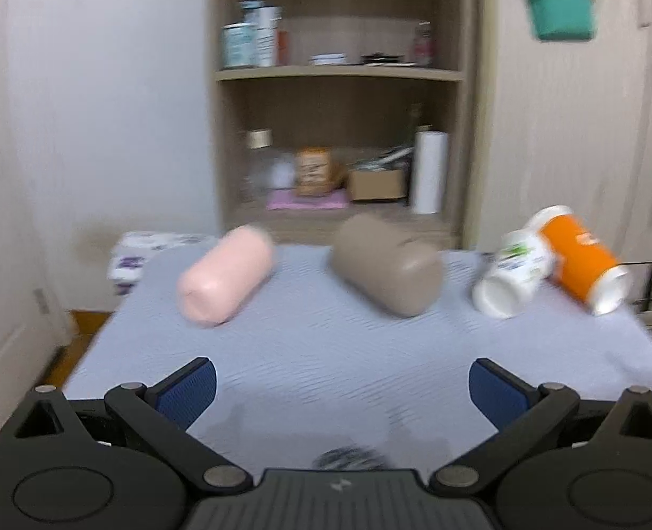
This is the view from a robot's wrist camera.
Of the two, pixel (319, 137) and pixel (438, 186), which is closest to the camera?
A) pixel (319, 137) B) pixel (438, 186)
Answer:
B
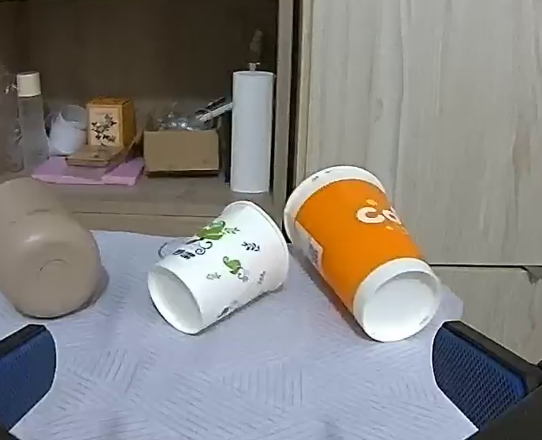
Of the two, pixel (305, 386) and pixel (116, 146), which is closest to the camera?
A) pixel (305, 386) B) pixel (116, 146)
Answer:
A
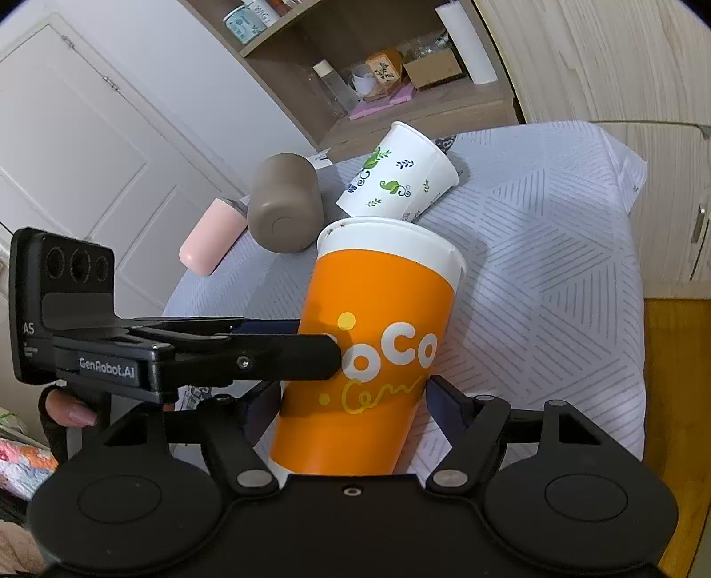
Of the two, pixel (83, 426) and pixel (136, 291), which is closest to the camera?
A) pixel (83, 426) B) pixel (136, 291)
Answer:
A
